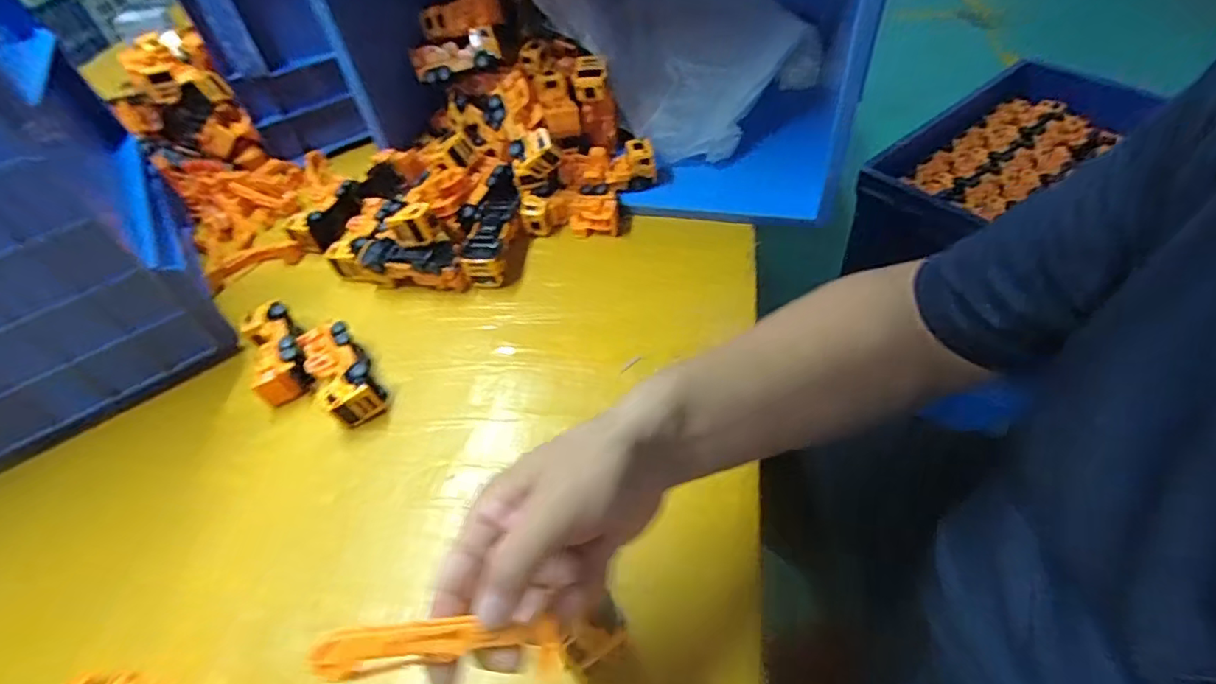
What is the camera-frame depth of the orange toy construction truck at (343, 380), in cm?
50.7
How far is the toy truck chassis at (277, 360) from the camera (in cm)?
53.4
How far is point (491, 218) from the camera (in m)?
0.588
